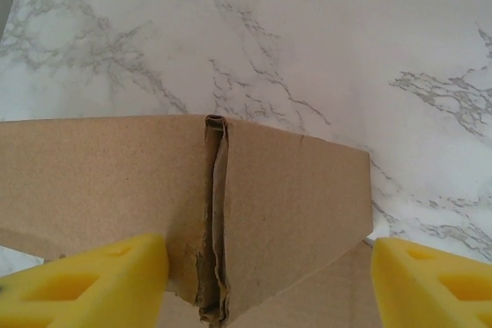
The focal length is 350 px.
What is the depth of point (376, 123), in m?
0.223
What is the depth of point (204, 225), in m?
0.088
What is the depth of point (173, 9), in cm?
33.2
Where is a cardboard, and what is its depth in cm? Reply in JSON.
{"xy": [256, 206], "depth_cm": 10.1}
